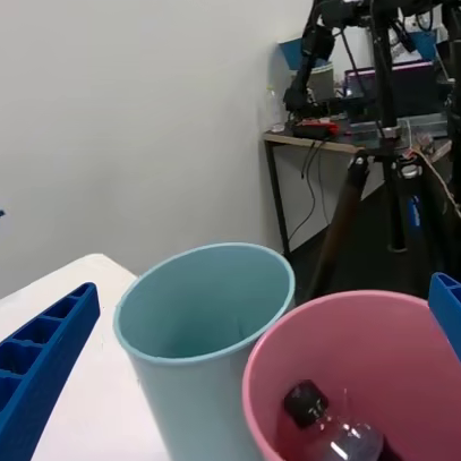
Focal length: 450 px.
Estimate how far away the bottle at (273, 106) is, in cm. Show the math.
True size ≈ 20.6 cm
Edge pixels: (271, 86), (276, 132)
Apparent size = √((276 - 271)² + (132 - 86)²) = 46 px
Distance = focal length × true size / apparent size = 450 × 20.6 / 46 = 201.5 cm
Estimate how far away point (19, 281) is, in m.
1.386
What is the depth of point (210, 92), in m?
1.768
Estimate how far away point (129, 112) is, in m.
1.554
